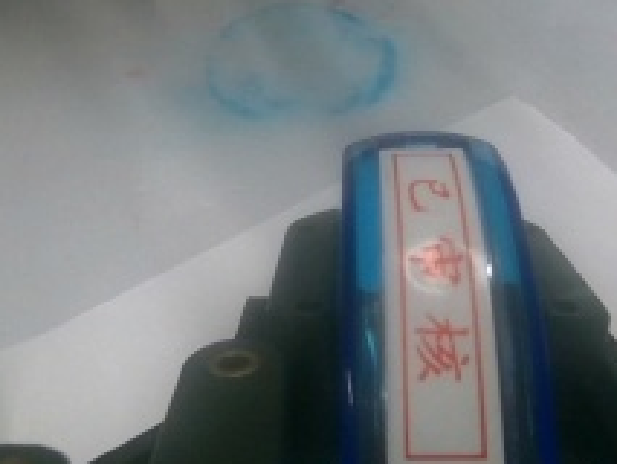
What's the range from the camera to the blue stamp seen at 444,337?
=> 77 mm
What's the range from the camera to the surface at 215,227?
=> 135 mm
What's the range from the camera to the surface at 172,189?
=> 142 mm
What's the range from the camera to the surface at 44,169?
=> 149 mm
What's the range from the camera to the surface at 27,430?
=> 113 mm
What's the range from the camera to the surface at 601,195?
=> 131 mm
